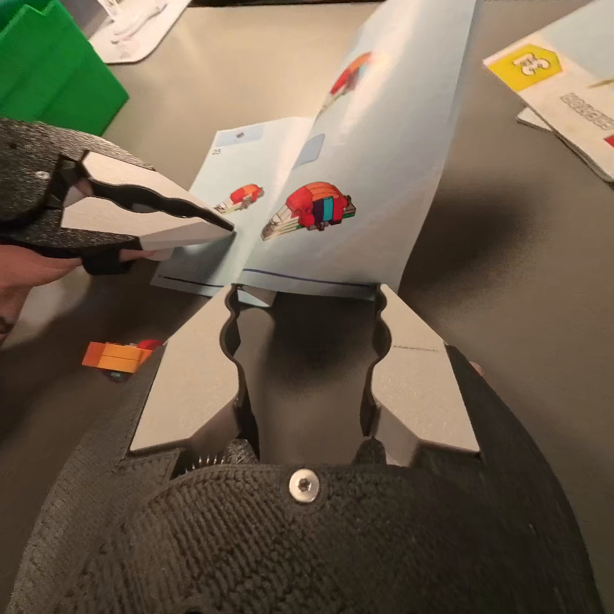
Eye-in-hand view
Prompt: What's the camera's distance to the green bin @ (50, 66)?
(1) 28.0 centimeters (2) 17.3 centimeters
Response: 1

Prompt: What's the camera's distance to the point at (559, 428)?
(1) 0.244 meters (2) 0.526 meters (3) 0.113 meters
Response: 3

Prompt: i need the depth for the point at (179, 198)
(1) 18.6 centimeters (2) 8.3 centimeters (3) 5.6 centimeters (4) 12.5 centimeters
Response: 1

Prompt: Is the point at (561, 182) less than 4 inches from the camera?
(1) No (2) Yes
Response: 1

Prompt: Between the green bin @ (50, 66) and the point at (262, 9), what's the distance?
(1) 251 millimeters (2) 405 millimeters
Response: 1

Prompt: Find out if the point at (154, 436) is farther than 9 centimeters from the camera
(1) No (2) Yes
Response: 1

